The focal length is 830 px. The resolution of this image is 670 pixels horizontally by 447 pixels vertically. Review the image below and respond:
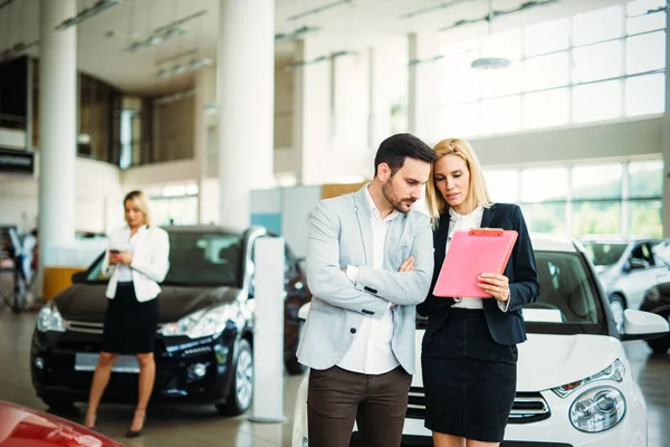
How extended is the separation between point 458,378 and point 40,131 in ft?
56.9

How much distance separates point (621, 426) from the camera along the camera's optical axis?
333cm

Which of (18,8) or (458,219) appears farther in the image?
(18,8)

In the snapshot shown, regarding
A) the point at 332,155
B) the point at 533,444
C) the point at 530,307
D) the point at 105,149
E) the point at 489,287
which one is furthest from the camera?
the point at 105,149

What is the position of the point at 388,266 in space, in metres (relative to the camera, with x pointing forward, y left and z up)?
(2.61, -0.17, -0.14)

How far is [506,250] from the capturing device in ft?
8.46

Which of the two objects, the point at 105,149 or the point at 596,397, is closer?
the point at 596,397

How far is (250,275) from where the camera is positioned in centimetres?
678

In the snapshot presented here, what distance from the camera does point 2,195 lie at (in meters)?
29.5

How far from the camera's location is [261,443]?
5.56 metres

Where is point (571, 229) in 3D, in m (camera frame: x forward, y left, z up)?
(22.12, -6.33, -0.16)

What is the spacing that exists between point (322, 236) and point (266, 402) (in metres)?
3.82

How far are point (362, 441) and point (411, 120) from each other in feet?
70.5

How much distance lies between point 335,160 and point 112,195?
13.1 metres

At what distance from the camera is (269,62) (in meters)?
13.8

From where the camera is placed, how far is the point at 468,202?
9.37 feet

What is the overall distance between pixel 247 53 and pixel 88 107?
854 inches

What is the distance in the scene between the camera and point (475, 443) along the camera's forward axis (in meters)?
2.74

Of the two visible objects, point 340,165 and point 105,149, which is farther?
point 105,149

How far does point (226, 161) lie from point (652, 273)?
6906 millimetres

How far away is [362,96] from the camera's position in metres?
26.2

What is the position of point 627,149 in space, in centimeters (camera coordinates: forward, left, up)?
(1962, -694, 176)

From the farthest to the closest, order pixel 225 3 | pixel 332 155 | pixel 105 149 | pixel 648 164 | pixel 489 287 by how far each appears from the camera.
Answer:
pixel 105 149
pixel 332 155
pixel 648 164
pixel 225 3
pixel 489 287
